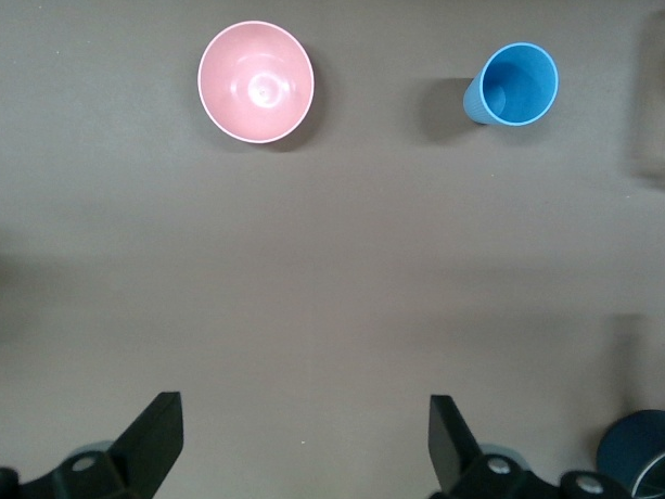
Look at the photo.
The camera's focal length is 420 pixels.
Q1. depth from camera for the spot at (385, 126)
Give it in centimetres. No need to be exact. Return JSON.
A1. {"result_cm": 55}

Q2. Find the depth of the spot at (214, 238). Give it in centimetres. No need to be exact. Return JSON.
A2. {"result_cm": 58}

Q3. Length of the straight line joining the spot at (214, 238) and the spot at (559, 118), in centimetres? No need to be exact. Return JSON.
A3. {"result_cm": 48}

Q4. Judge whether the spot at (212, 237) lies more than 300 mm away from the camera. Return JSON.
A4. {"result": true}

